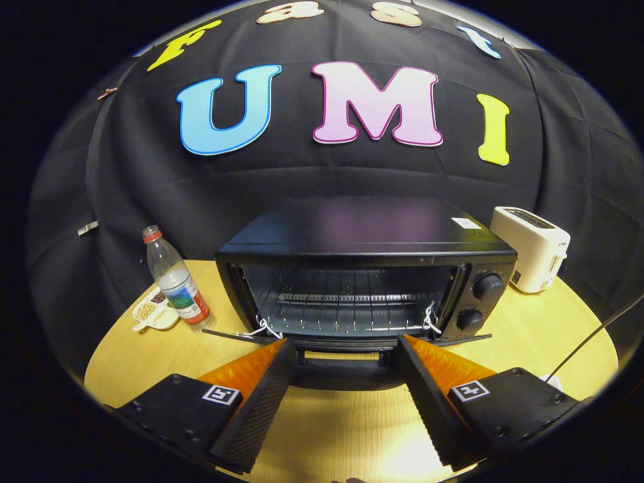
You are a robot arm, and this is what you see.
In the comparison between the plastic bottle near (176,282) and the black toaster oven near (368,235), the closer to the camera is the black toaster oven.
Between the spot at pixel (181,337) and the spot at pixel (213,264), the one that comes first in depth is the spot at pixel (181,337).
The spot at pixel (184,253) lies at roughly 68 centimetres from the camera.
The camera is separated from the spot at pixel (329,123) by 49 centimetres.
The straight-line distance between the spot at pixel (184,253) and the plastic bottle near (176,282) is 50 centimetres.
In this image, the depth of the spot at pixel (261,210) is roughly 61 centimetres.
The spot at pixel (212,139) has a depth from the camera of 50 centimetres.
